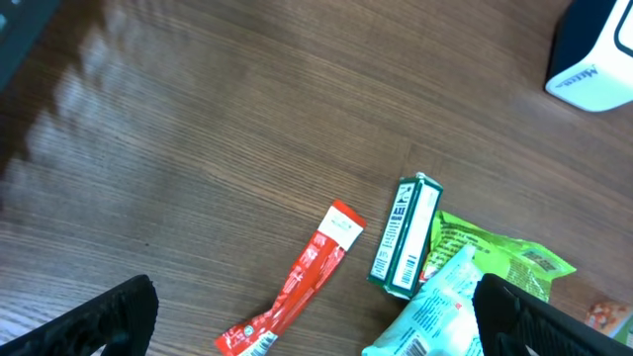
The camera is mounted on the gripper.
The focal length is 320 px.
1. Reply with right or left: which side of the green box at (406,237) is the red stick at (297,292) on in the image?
left
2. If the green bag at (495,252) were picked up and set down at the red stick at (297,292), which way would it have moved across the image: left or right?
left
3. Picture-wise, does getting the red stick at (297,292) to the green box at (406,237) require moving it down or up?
up
